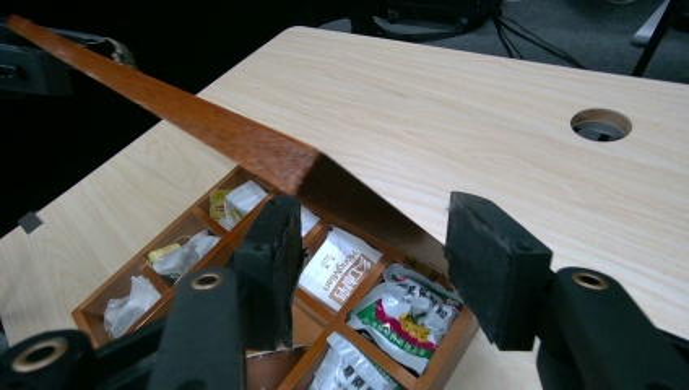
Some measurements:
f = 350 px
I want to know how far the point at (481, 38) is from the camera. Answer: 1.566 m
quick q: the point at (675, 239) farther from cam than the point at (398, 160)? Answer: nope
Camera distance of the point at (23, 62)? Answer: 0.190 m
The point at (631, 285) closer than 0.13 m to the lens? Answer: nope
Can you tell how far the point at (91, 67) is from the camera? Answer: 0.169 m
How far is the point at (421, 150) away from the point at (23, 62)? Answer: 0.318 m
